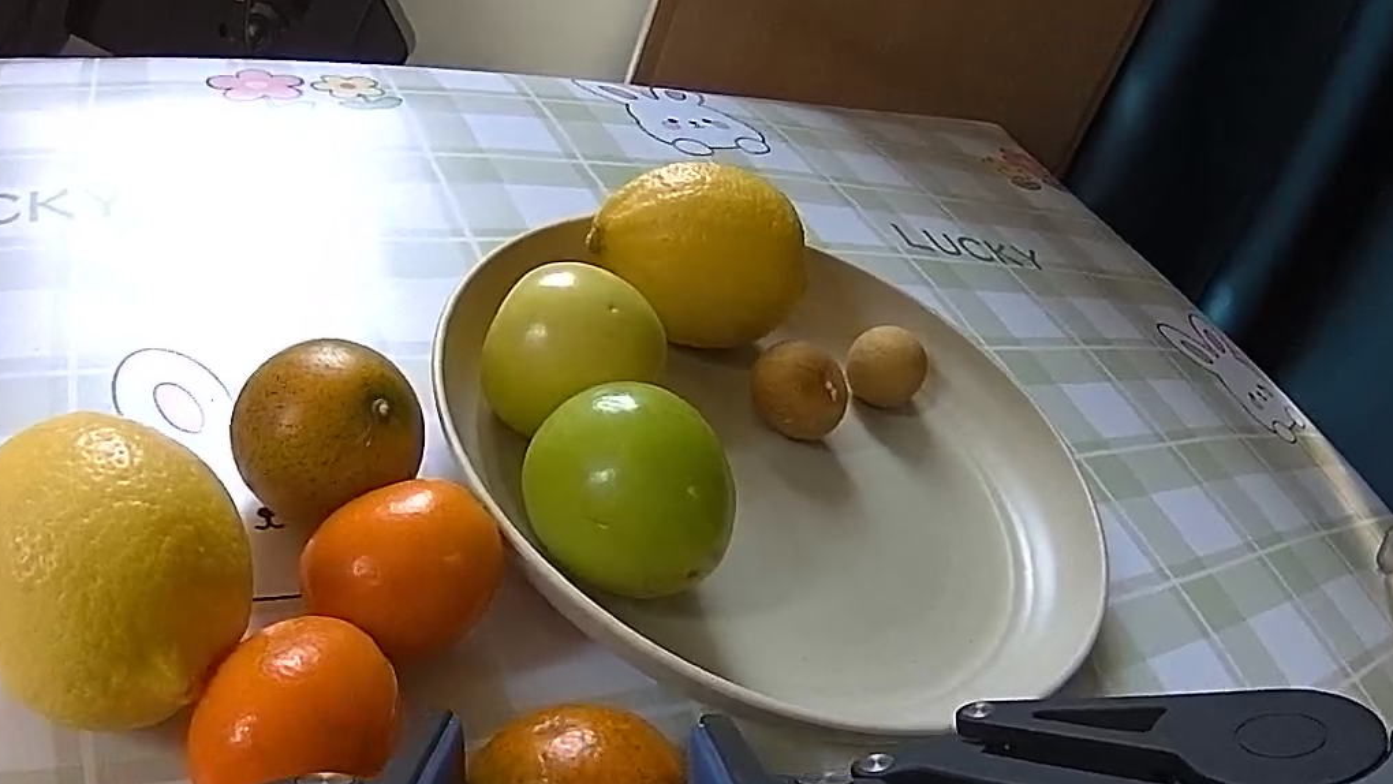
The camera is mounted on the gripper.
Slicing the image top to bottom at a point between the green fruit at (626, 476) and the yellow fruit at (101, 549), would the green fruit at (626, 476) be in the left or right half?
Right

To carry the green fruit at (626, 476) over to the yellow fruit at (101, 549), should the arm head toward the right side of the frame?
No

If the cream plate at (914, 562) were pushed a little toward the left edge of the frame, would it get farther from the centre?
No

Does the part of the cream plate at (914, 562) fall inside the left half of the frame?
No

